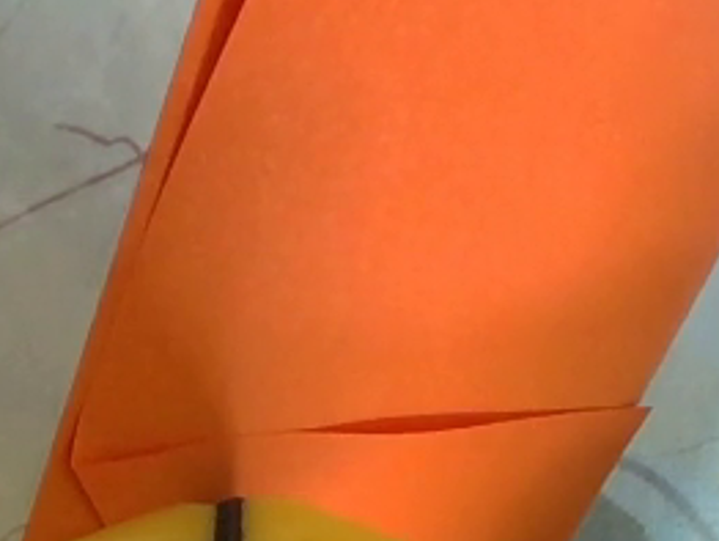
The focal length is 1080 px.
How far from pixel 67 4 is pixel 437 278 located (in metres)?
0.053

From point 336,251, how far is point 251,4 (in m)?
0.026

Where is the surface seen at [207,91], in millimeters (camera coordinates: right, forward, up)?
(-10, 73, 12)

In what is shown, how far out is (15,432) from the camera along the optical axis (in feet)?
0.238

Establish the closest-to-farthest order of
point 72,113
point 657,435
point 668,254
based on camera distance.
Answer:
point 72,113 → point 668,254 → point 657,435

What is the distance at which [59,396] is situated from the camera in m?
0.074

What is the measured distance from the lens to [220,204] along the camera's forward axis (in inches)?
3.08

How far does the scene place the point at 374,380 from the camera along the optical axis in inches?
4.14

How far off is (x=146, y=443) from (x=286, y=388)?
0.050 feet

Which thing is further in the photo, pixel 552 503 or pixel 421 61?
pixel 552 503

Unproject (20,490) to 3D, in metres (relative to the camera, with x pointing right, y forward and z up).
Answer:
(-0.024, 0.076, -0.015)

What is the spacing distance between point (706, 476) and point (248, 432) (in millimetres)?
139

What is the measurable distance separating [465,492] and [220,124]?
7.1cm

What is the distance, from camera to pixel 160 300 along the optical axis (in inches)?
3.07

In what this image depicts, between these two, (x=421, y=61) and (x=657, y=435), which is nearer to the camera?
(x=421, y=61)

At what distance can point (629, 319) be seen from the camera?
0.148 m

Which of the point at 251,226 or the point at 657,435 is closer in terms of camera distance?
the point at 251,226

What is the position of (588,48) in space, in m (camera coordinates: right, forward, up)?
(0.023, 0.109, 0.022)

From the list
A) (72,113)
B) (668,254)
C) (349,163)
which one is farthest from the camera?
(668,254)

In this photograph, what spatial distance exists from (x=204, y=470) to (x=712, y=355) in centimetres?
11.4

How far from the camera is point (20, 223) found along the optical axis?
65 mm

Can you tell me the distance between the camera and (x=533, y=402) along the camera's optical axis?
0.135 m

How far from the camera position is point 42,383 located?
0.073m
